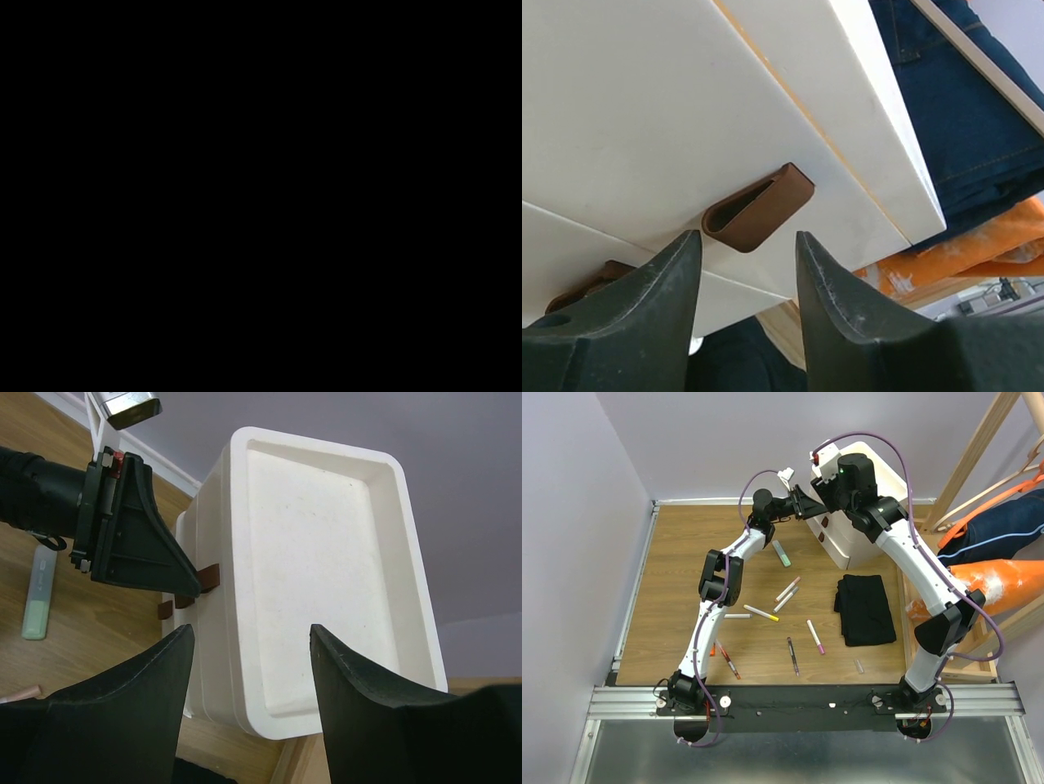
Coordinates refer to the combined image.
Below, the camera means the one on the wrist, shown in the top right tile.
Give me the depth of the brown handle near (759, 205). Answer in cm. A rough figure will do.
Estimated at 14 cm.
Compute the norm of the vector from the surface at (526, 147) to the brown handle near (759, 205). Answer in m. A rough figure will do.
0.07 m or so.
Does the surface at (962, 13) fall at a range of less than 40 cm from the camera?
No.
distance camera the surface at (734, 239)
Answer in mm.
It's 143 mm away.
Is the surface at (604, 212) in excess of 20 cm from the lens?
No.
